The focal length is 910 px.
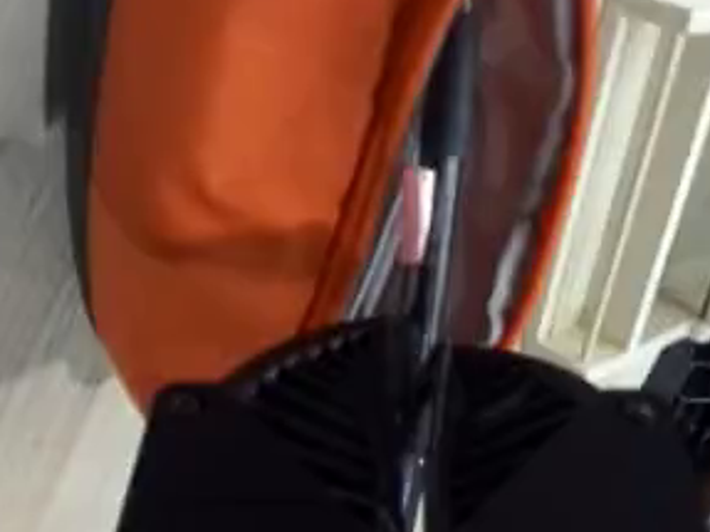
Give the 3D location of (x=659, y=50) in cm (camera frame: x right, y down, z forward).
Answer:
(13.2, -9.4, 38.7)

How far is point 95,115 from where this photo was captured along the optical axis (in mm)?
231

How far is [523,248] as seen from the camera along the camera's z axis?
251 mm

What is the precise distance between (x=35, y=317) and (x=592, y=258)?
27.5 centimetres

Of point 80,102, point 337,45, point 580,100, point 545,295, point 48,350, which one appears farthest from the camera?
point 545,295

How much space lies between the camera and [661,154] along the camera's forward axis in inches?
16.25

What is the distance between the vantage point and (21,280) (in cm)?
25.9

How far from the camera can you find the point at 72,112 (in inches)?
9.68

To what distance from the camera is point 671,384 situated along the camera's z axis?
2.794 m

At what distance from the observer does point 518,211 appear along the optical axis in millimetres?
247

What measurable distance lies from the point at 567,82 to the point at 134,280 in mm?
119

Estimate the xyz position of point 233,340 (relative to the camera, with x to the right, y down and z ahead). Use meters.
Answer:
(-0.030, 0.019, 0.229)

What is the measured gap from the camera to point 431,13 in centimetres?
19.7

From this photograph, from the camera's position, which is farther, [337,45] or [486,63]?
[486,63]

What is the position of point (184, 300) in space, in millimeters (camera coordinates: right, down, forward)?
(-42, 9, 227)

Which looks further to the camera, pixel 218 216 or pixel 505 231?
pixel 505 231

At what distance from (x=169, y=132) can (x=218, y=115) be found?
0.041 feet

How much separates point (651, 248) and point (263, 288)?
261 millimetres

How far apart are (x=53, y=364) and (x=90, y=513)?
0.217ft

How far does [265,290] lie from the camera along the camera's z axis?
22.5 cm

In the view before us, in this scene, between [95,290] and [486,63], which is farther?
[95,290]

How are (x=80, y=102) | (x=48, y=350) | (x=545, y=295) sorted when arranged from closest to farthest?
(x=80, y=102)
(x=48, y=350)
(x=545, y=295)
